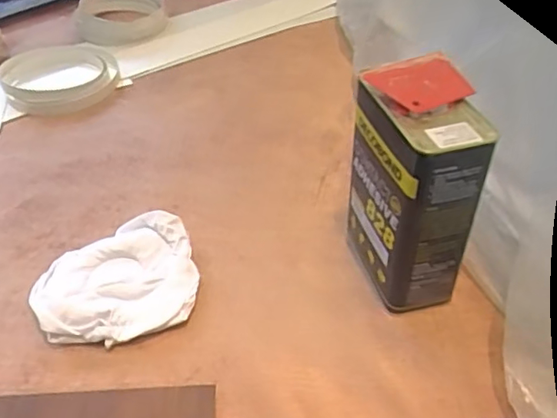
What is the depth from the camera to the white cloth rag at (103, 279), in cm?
71.7
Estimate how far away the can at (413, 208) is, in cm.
65.9
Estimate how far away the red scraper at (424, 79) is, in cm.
60.4
